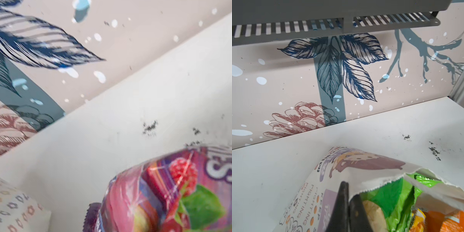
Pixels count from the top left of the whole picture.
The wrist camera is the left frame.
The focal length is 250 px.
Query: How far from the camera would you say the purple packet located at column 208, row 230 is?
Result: Approximately 76 millimetres.
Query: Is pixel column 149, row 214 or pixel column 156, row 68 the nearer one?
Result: Pixel column 149, row 214 is in front.
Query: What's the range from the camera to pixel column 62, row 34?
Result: Pixel column 62, row 34 sits about 474 millimetres away.
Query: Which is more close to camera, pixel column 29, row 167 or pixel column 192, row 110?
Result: Pixel column 192, row 110, I think.
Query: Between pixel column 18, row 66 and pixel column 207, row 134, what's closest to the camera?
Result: It looks like pixel column 207, row 134 is nearer.
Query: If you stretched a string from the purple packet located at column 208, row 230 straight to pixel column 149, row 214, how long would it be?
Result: They're about 20 millimetres apart.
